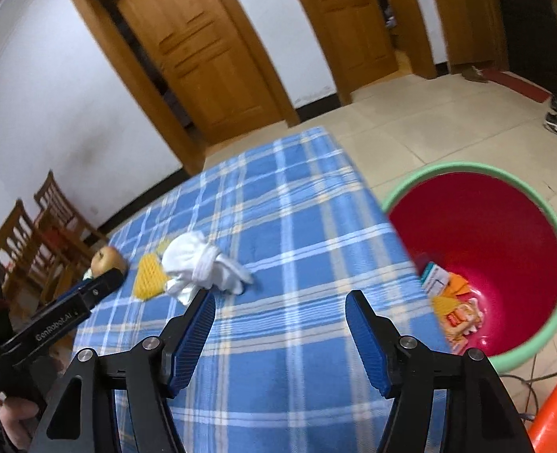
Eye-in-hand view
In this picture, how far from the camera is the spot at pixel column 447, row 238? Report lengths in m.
Roughly 0.313 m from the viewpoint.
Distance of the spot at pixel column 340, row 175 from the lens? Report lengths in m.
Its depth is about 0.289 m.
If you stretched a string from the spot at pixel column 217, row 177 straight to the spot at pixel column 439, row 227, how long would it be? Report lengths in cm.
About 37.0 cm apart.
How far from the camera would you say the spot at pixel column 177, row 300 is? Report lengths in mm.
Its depth is about 243 mm.
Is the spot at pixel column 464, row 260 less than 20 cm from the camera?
No.
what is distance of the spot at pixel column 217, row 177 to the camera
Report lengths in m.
Somewhere near 0.417 m.
